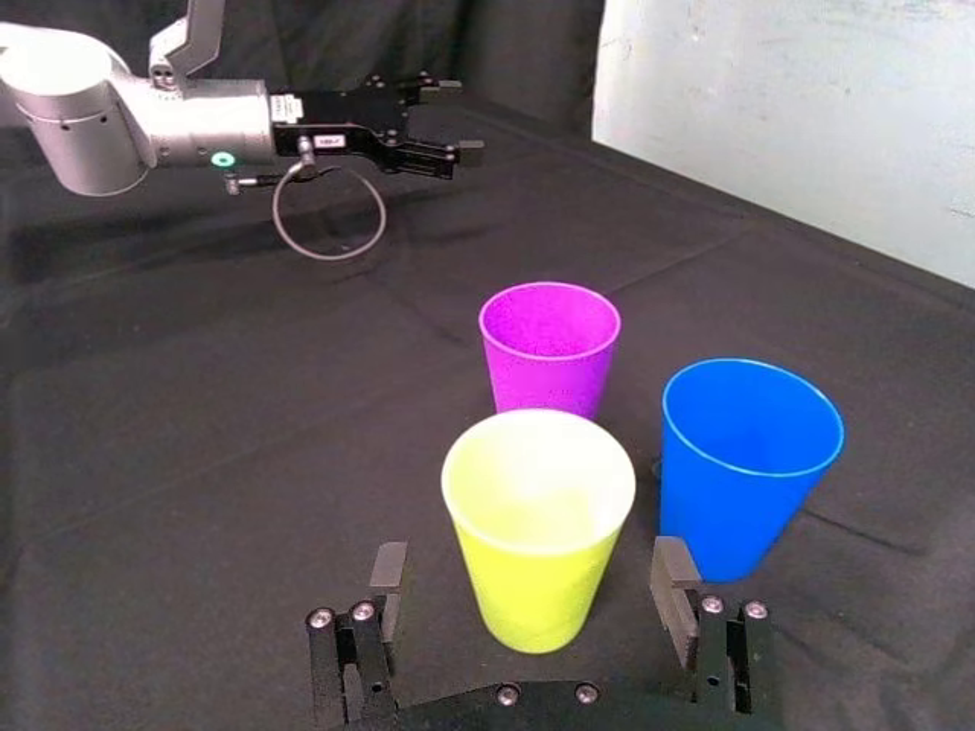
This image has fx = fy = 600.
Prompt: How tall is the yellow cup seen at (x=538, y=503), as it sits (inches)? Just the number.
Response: 3.3

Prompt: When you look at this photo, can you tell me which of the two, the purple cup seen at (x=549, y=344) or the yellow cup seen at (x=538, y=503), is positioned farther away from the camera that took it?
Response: purple cup

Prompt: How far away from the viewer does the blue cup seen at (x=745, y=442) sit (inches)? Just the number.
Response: 10.4

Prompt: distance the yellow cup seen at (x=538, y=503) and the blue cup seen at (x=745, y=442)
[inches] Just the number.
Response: 3.9

